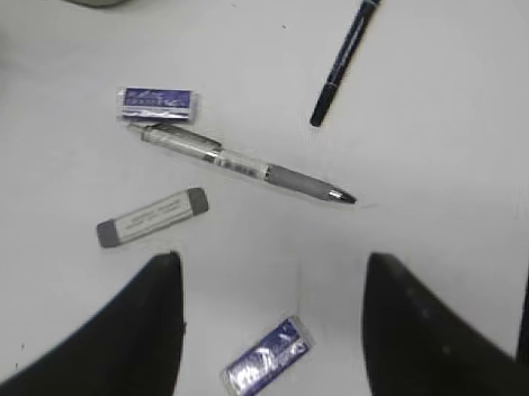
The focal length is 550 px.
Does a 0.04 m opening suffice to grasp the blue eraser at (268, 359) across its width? Yep.
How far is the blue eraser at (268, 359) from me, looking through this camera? Roughly 0.30 m.
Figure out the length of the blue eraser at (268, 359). Roughly 0.05 m.
